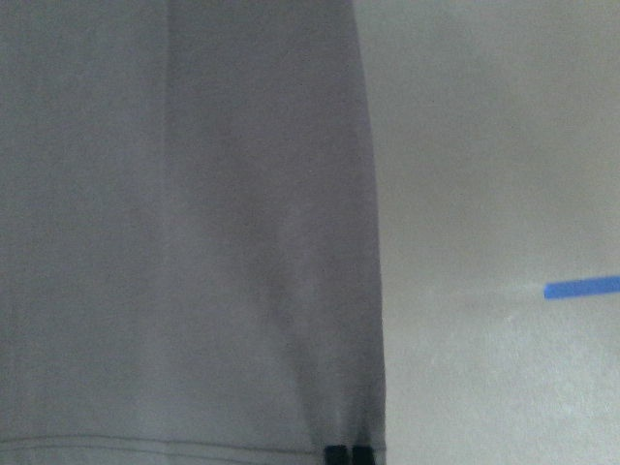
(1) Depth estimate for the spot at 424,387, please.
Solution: About 10.9 inches from the camera.
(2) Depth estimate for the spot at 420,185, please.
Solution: About 10.4 inches from the camera.
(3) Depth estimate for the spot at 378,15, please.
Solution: About 10.2 inches from the camera.
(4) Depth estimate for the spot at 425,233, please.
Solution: About 10.5 inches from the camera.
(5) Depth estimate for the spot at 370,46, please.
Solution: About 10.3 inches from the camera.
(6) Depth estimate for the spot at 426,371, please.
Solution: About 10.8 inches from the camera.
